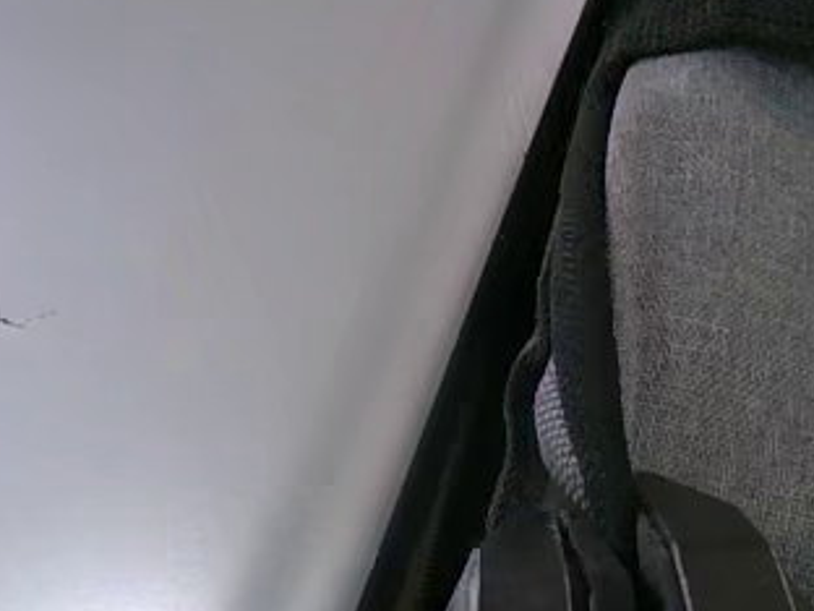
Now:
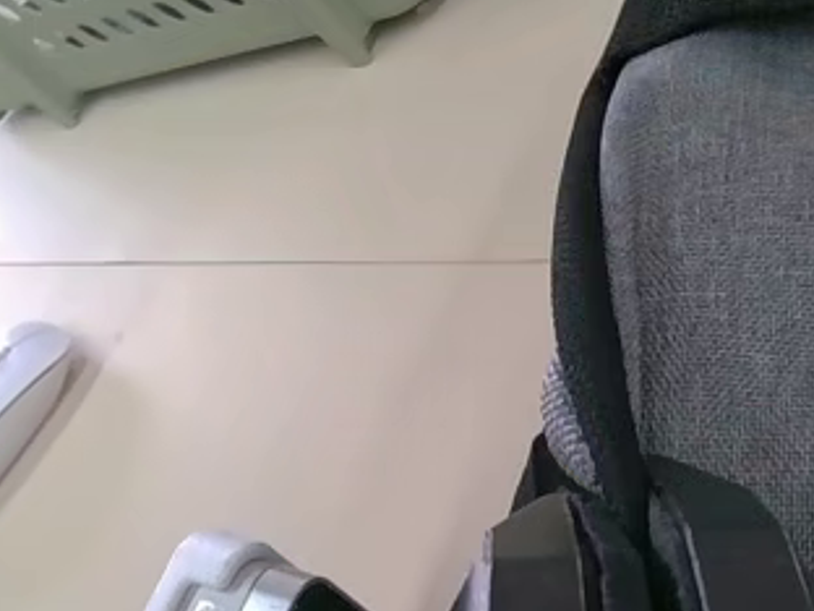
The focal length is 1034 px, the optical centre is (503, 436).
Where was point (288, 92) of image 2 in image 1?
out of view
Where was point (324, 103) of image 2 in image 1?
out of view
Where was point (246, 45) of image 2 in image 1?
out of view
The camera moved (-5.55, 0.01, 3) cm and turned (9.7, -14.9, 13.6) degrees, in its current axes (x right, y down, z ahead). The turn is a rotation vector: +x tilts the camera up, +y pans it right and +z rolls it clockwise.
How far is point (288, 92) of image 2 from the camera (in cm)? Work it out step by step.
In image 1: out of view, so can't triangulate
Depth by eye ≈ 45.0 cm
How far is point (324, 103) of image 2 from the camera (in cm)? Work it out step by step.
In image 1: out of view, so can't triangulate
Depth by eye ≈ 43.0 cm
